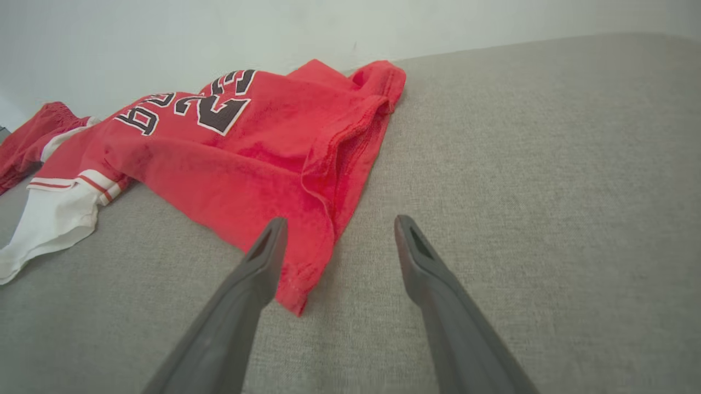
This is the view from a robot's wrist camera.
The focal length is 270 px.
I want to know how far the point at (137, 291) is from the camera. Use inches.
7.3 inches from the camera.
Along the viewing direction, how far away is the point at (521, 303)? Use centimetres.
13.1 centimetres.
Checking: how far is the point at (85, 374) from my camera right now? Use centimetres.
Its depth is about 15.5 centimetres.
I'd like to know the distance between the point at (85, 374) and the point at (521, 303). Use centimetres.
Looks like 25.6 centimetres.
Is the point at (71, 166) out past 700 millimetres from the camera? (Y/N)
N
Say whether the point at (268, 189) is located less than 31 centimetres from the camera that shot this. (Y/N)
Y
